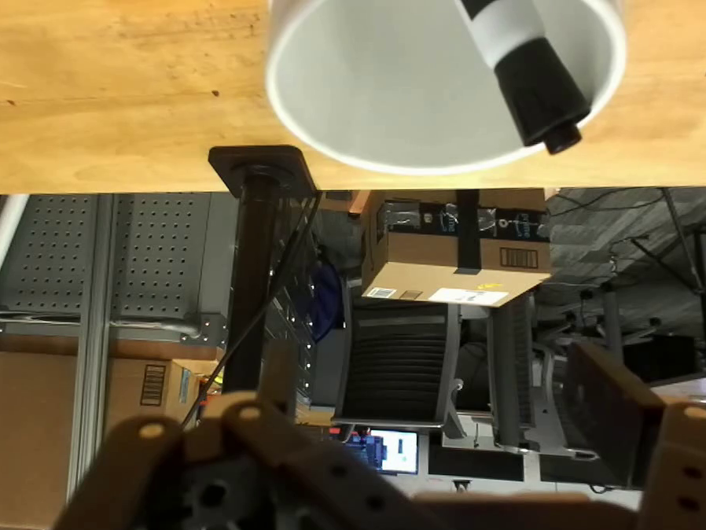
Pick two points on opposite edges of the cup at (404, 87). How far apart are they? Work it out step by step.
Physical size ≈ 9.7 cm
Opposite edges: (266, 87), (616, 87)
Size in pixels = 616 - 266 = 350 px
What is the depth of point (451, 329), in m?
2.143
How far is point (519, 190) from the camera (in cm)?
119.2
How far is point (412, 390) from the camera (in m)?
2.149
